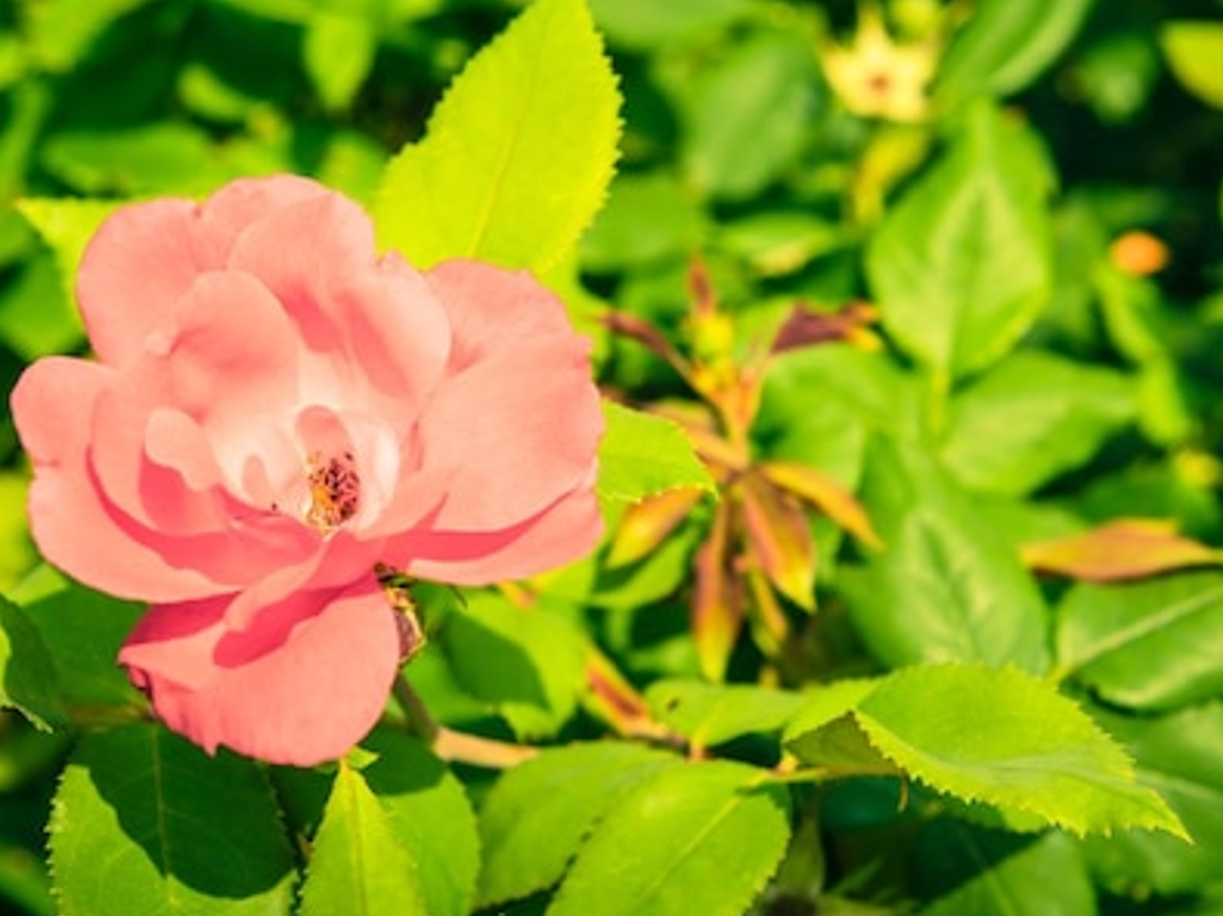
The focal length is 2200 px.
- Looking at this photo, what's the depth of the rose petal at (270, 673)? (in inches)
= 10
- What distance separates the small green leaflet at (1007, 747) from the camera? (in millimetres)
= 275
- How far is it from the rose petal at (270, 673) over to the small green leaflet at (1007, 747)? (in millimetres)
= 92
